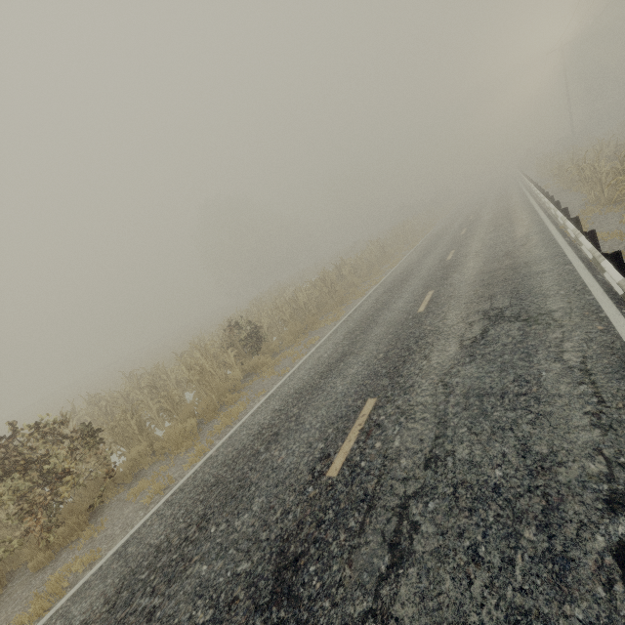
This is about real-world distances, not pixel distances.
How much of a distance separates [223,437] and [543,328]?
7.09 metres

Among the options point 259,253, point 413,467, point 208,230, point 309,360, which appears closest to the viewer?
point 413,467

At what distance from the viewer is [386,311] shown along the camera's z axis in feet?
34.5

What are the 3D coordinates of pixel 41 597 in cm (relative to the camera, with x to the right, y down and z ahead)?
(-438, 460, 505)

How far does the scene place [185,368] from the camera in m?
10.4

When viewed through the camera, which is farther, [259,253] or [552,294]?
[259,253]

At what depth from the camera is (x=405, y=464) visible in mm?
3893

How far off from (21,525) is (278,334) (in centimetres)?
993

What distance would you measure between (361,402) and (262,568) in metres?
2.94

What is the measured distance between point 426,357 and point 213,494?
4.56m

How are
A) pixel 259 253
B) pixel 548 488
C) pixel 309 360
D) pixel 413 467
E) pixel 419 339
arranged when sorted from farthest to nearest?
pixel 259 253, pixel 309 360, pixel 419 339, pixel 413 467, pixel 548 488

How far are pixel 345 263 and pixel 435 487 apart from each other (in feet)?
60.4

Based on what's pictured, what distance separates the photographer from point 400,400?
17.1 ft

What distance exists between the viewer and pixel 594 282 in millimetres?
6281

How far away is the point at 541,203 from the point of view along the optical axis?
17.3 meters

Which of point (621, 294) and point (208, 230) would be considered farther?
point (208, 230)

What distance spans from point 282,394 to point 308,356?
222cm

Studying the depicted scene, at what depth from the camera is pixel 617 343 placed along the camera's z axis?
172 inches

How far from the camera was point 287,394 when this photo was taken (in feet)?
25.6

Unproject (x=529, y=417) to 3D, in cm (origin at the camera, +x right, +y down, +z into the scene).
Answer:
(262, 127, 377)

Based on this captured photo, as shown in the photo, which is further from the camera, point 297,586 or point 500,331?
point 500,331

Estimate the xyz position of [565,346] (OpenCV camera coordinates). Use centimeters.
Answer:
(386, 51, 475)

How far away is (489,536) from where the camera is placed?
274cm
